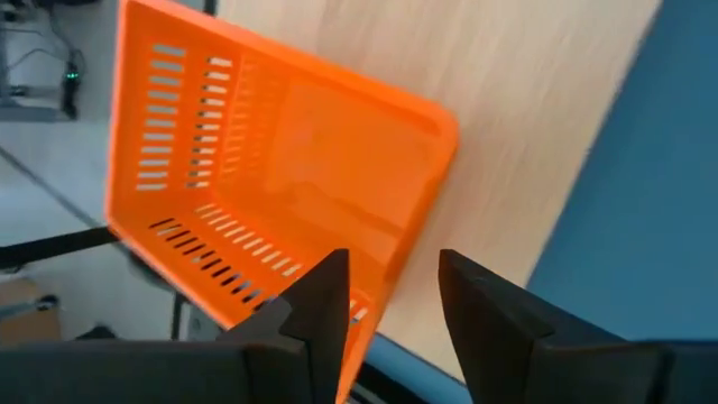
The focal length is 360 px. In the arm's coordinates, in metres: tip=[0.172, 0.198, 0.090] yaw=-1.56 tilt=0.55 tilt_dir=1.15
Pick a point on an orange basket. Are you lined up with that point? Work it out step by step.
Orange basket: at (281, 158)
Going straight down, the gripper lands at: (451, 233)
Error right in the picture ≈ -0.094 m
Error up in the picture ≈ 0.033 m
Picture right, in the arm's axes = (cos(yaw), sin(yaw)) = (cos(-1.56), sin(-1.56)) = (0.011, -1.000)
Picture up, in the arm's axes = (-sin(yaw), cos(yaw)) = (1.000, 0.011)
Move = error right × picture right + error up × picture up = -0.094 × (0.011, -1.000) + 0.033 × (1.000, 0.011) = (0.032, 0.094) m
Goal = tip + move = (0.172, 0.198) + (0.032, 0.094) = (0.204, 0.292) m
Length of the move = √(0.032² + 0.094²) = 0.099 m
Lined up (within 0.02 m)? 0.099 ≥ 0.02, so no
